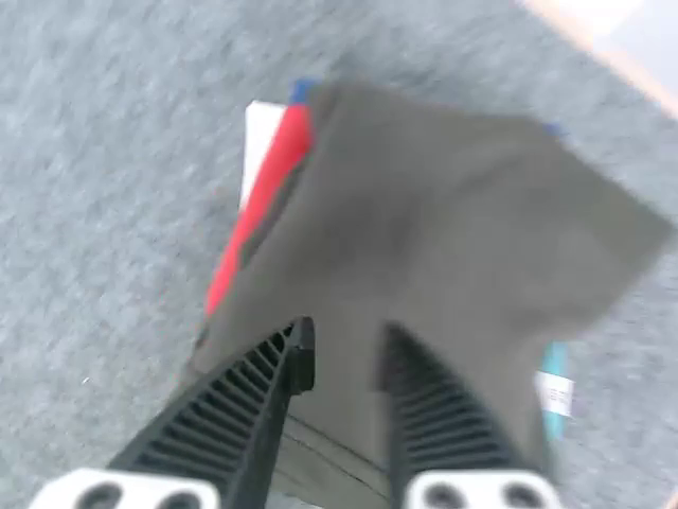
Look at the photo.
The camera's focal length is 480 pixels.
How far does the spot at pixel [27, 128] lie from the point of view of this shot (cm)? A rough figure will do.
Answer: 27 cm
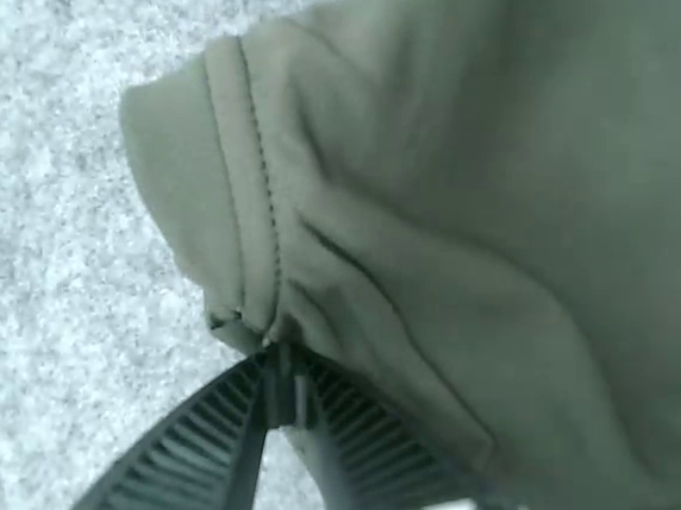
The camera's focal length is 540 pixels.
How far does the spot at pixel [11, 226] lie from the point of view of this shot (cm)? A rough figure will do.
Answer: 13 cm
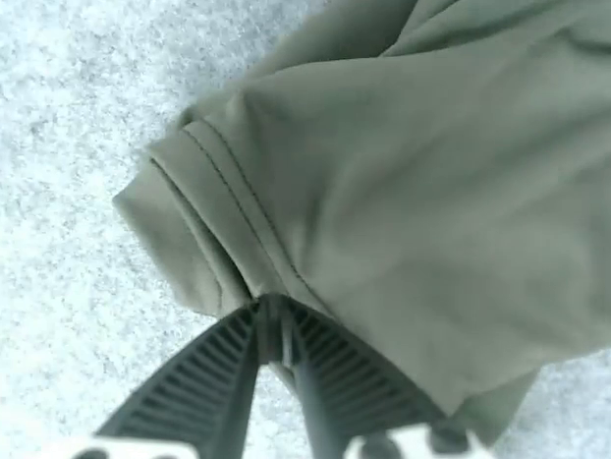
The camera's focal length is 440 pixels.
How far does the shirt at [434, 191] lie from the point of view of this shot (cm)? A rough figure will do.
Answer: 14 cm
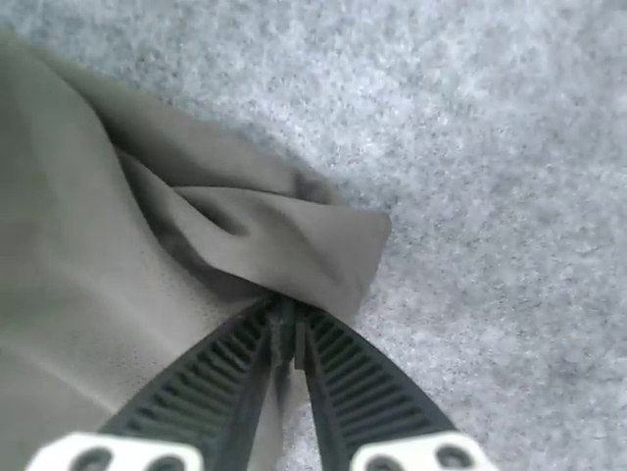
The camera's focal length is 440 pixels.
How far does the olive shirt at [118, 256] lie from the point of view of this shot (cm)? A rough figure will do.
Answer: 13 cm
